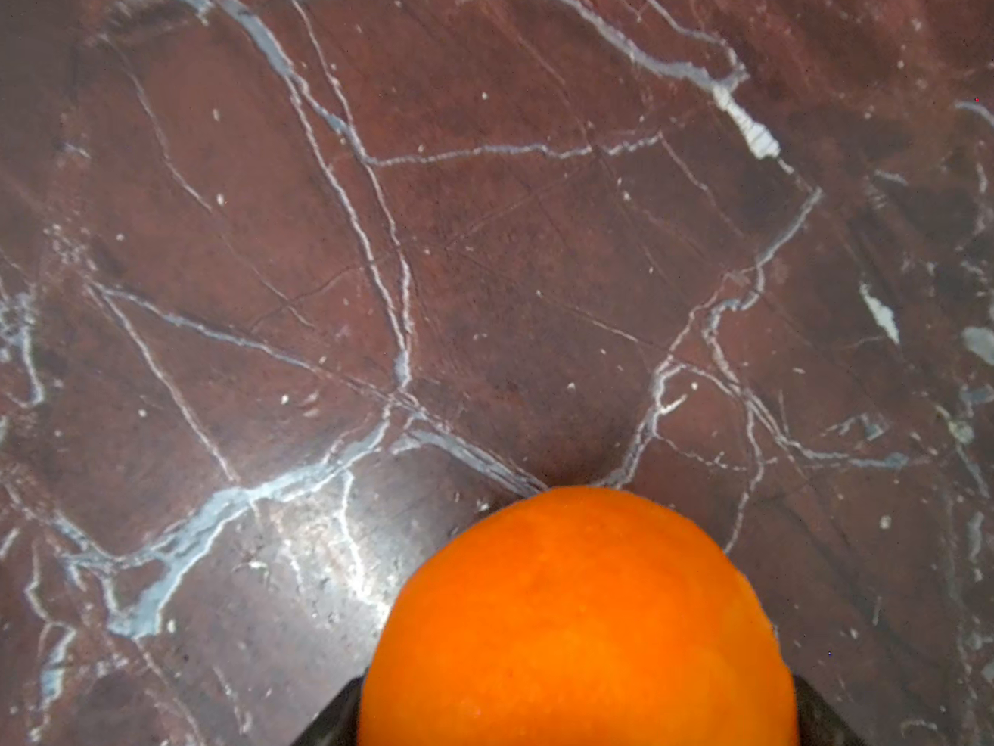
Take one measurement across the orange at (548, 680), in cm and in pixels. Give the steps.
Actual size: about 6.5 cm
Edge pixels: (365, 680), (790, 680)
Size in the image = 790 - 365 = 425 px
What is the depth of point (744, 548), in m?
0.12
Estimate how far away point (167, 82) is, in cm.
11.7
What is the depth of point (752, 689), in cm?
7.3
